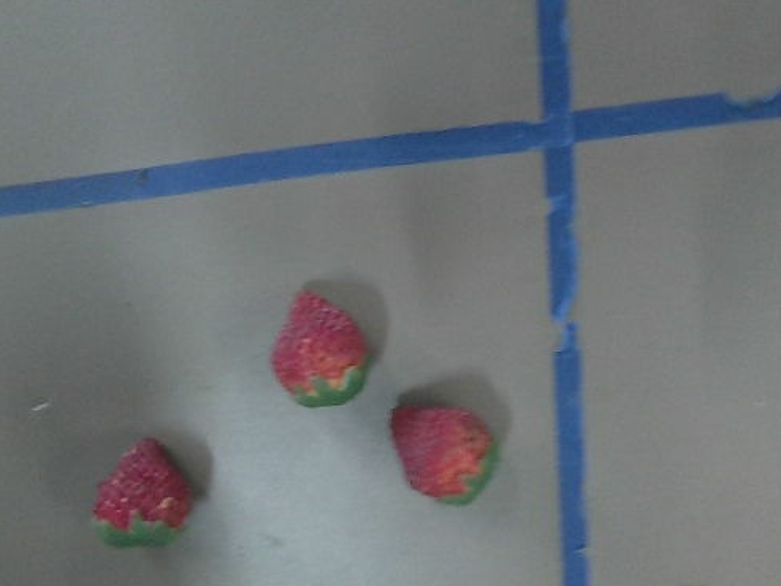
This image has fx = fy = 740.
The strawberry at (141, 504) measures 3.3 centimeters across.
Relative to the camera, the strawberry at (141, 504) sits at a depth of 24.9 centimeters.
